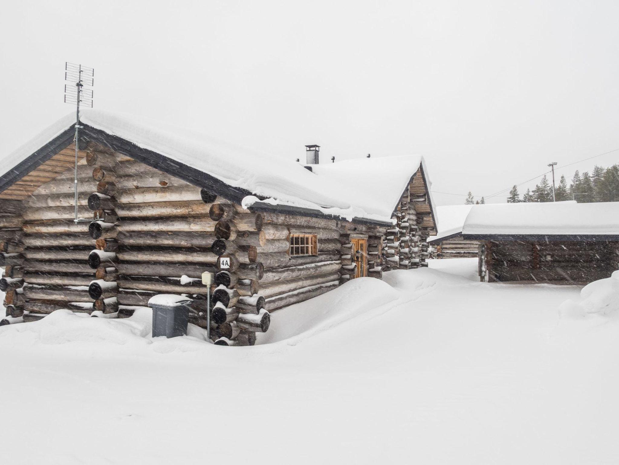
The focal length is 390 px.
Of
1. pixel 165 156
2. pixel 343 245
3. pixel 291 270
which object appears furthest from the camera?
pixel 343 245

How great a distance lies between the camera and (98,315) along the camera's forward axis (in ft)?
24.8

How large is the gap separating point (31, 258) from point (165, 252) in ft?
12.9

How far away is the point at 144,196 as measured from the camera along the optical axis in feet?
25.1

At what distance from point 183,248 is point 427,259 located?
58.4 feet

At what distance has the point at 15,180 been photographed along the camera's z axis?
8.10 metres

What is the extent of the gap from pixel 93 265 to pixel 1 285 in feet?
10.00

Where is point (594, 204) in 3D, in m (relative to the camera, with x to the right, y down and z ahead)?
(12.05, -1.18, 16.45)

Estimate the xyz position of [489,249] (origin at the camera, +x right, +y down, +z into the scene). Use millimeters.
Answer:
(7483, 724, 16219)

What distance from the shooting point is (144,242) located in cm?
769

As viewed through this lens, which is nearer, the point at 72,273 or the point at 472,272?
the point at 72,273

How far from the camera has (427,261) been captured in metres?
23.7

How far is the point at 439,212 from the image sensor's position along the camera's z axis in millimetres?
40500

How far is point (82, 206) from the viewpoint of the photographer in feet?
27.2

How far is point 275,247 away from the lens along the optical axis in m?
7.61

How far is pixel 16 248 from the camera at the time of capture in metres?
8.97

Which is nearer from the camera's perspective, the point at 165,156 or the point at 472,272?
the point at 165,156

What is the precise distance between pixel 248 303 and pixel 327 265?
3694mm

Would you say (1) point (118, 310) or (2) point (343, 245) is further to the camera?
(2) point (343, 245)

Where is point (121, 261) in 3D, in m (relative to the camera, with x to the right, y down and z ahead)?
(-3.86, 0.60, 7.99)

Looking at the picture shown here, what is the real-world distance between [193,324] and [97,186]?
132 inches

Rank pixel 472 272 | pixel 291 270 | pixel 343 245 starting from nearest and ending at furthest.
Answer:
pixel 291 270, pixel 343 245, pixel 472 272

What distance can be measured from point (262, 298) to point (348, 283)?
3592mm
